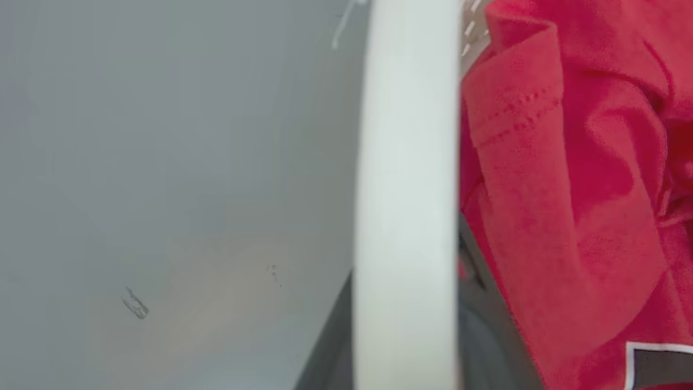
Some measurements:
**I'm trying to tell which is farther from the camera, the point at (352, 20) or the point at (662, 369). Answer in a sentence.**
The point at (352, 20) is more distant.

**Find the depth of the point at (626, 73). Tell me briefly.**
10.5 cm or so.

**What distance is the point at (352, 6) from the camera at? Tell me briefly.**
About 21.3 cm.

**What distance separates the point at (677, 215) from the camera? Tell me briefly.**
Roughly 14.6 cm from the viewpoint.

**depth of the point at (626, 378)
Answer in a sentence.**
Its depth is about 13.1 cm.

